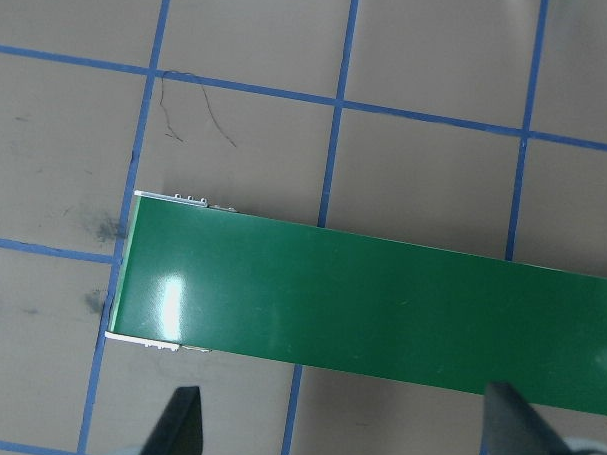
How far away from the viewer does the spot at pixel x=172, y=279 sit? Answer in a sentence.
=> The distance from the camera to the spot at pixel x=172, y=279 is 50.1 centimetres.
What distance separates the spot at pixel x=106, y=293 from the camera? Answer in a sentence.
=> The spot at pixel x=106, y=293 has a depth from the camera of 56.5 centimetres.
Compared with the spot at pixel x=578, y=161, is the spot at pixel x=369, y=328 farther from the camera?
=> no
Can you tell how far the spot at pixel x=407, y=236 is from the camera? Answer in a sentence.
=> The spot at pixel x=407, y=236 appears at a camera distance of 58.2 centimetres.
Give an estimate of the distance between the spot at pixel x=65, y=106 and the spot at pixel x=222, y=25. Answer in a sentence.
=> distance from the spot at pixel x=65, y=106 to the spot at pixel x=222, y=25 is roughly 22.3 centimetres
